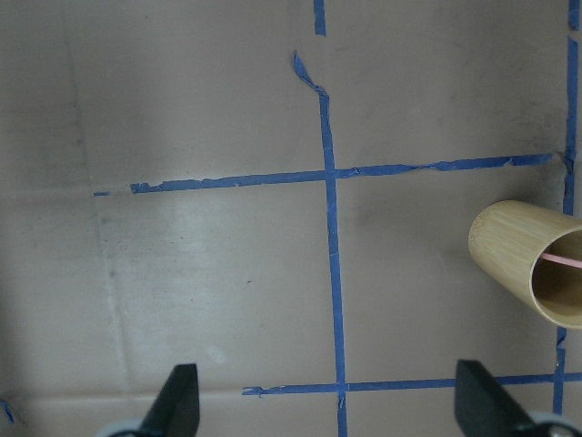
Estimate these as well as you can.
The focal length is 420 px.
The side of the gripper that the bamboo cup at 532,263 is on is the right.
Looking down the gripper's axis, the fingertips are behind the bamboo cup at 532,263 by 14.9cm.
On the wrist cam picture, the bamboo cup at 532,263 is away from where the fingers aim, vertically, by 1.2cm up.
